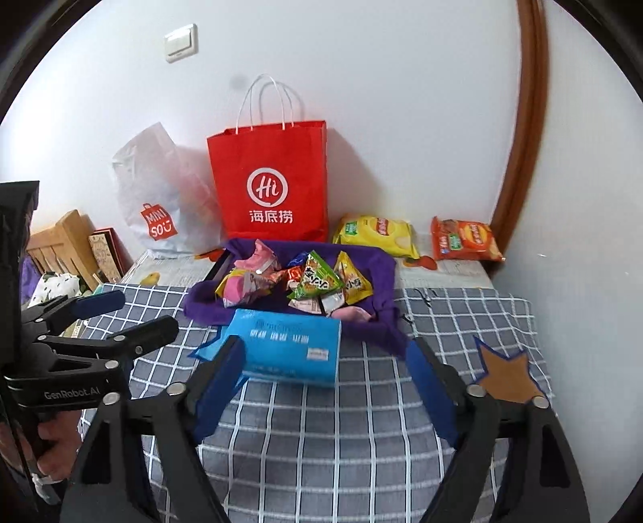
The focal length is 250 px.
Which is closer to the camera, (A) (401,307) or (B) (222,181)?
(A) (401,307)

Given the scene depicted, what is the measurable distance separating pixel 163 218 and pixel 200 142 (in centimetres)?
20.3

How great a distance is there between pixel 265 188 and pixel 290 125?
6.00 inches

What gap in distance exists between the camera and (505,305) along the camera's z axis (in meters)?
0.415

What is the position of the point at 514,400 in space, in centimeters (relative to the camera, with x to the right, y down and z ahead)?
(28.2, 19.0, 25.6)

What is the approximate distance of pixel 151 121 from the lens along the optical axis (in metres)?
0.421

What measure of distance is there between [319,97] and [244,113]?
0.166 metres

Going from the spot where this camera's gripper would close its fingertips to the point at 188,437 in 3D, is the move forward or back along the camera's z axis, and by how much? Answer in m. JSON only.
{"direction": "back", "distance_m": 0.075}

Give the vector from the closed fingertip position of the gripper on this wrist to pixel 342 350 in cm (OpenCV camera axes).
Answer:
(2.2, 7.8, 23.0)

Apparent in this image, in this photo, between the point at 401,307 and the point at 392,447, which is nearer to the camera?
the point at 392,447

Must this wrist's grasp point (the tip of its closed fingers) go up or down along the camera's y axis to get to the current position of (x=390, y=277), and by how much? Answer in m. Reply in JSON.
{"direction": "up", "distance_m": 0.030}

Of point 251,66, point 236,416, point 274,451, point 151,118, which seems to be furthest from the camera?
point 151,118

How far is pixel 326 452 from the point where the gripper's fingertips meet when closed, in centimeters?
20.3

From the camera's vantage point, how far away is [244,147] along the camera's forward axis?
402mm

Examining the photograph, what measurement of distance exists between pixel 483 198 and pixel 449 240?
6.77 inches

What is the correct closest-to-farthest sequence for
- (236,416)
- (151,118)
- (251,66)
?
(236,416), (251,66), (151,118)

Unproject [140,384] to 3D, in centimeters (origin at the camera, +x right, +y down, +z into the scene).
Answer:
(-29.6, 17.6, 28.1)

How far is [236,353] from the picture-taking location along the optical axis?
10.0 centimetres

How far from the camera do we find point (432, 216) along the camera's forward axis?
0.590 m

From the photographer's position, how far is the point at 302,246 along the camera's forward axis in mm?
517

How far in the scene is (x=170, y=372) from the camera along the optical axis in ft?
1.013

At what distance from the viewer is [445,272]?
1.643ft

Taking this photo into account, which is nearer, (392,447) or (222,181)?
(392,447)

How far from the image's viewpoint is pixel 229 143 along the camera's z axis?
1.293 feet

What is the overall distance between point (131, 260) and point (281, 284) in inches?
29.67

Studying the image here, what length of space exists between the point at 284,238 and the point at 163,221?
0.952 feet

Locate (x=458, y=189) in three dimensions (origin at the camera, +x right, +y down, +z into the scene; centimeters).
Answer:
(32.9, -21.0, 53.2)
